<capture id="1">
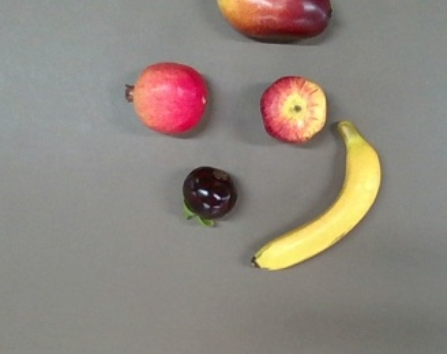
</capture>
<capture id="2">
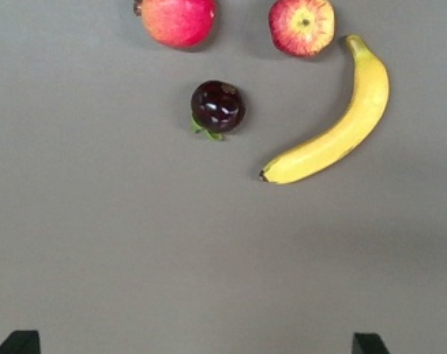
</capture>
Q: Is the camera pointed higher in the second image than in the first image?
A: no
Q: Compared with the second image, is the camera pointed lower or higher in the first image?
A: higher
